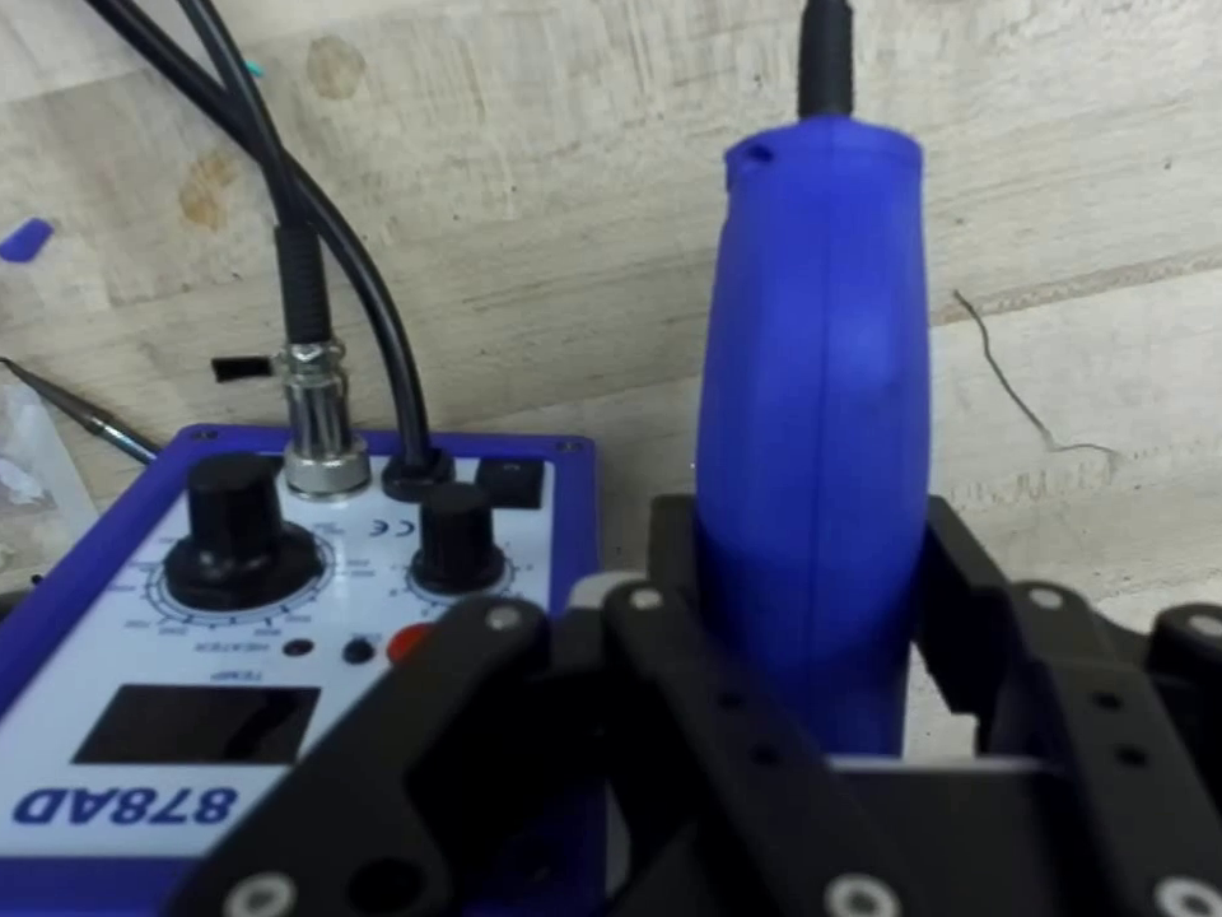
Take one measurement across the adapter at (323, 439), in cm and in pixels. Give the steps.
Real span: about 3.3 cm
Edge pixels: (312, 344), (330, 497)
Span in pixels = sqrt((330 - 312)^2 + (497 - 344)^2) = 154 px
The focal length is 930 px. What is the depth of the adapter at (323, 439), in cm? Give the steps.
Depth = focal length * real span / span in pixels = 930 * 3.3 / 154 = 19.9 cm
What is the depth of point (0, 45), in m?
0.193
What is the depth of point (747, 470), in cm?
14.1
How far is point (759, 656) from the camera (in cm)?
14.5
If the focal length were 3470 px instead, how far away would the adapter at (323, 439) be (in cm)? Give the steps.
Depth = focal length * real span / span in pixels = 3470 * 3.3 / 154 = 74.4 cm
